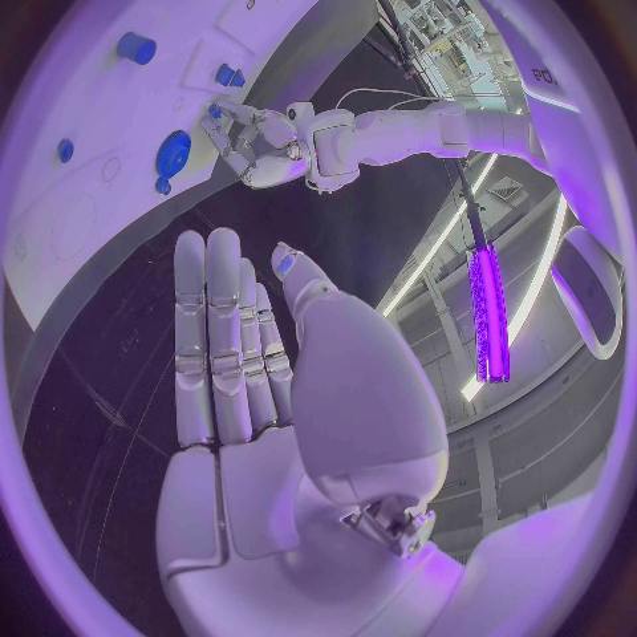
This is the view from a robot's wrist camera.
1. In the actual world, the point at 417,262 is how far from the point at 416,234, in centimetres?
169.3 cm
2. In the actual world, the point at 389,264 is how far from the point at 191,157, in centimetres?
121.1 cm
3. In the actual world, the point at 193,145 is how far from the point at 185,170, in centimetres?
4.7 cm
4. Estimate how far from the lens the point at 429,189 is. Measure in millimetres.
956 mm
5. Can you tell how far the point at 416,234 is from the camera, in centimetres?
109.1 cm
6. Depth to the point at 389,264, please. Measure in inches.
46.1 in
